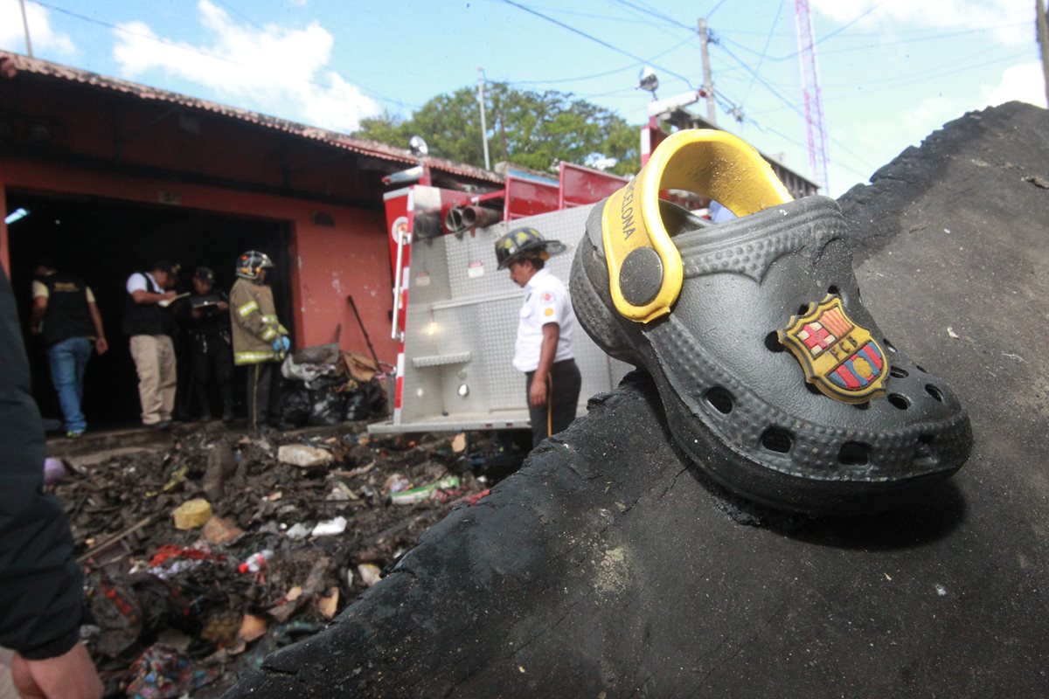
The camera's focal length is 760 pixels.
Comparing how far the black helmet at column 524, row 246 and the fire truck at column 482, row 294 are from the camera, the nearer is the black helmet.
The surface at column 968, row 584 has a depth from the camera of 1.48 m.
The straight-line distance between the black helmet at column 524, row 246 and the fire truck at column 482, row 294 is 0.96 m.
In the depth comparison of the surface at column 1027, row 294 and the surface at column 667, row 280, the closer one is the surface at column 667, row 280.
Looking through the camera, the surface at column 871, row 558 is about 1.49 m away.
